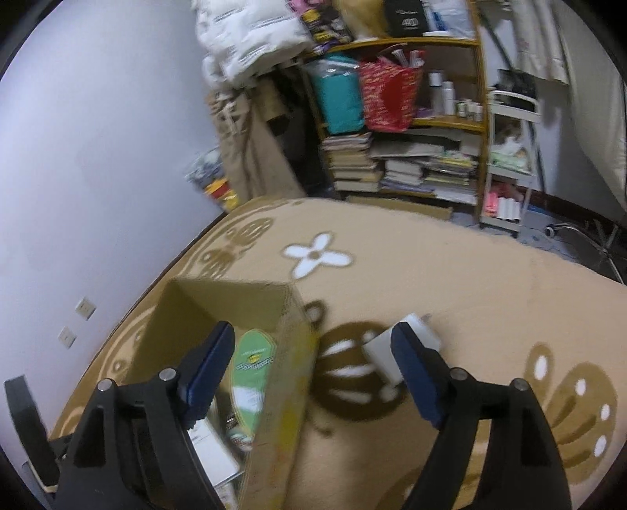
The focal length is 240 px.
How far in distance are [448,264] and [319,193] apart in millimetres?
966

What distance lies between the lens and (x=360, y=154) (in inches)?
35.94

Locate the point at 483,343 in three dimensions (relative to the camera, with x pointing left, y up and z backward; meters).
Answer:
(-0.186, -0.089, -0.202)

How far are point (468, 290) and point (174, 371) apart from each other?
303 millimetres

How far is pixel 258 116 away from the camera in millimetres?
876

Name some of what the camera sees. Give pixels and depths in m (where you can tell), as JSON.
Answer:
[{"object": "white charger block", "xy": [376, 353], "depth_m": 0.209}, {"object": "shelf", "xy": [412, 130]}, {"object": "white trolley", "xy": [510, 165], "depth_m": 0.585}, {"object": "green remote", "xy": [253, 373], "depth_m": 0.217}]

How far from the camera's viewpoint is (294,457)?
0.171 metres

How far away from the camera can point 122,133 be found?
0.721 metres

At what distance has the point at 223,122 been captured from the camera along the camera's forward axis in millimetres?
850

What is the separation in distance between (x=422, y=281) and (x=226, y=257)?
33.6cm

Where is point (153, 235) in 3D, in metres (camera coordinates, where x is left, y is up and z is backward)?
(0.772, 0.124, -0.997)

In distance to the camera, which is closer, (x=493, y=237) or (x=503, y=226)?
(x=493, y=237)

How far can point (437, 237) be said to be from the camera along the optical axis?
325mm

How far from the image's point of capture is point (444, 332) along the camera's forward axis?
0.746 feet

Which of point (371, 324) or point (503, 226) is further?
point (503, 226)

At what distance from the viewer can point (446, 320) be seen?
23.6 cm

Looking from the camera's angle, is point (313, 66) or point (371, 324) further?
point (313, 66)

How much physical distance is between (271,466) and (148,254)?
46.67 inches
